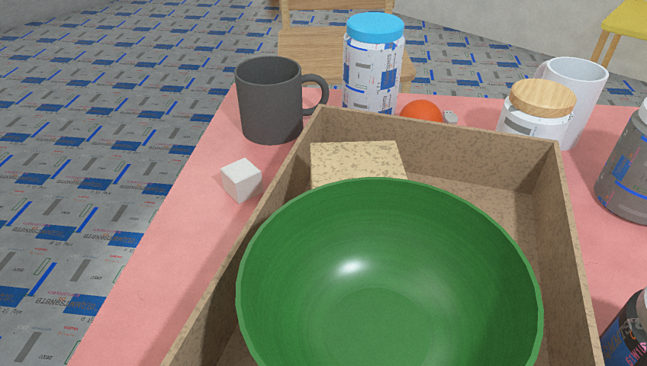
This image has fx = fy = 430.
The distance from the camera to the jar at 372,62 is 0.521m.
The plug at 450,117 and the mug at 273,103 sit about 0.252m from each other.
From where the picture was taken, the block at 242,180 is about 0.464m away.
